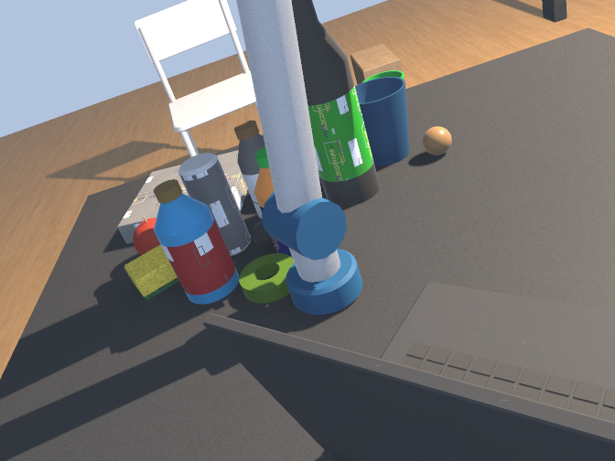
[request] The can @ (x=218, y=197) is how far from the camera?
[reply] 693 mm
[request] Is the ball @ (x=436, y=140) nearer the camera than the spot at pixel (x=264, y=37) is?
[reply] No
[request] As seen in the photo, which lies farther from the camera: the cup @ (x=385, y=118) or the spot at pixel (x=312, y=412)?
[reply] The cup @ (x=385, y=118)
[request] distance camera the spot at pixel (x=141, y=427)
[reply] 531 mm
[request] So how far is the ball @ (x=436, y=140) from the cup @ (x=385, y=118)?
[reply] 77 mm
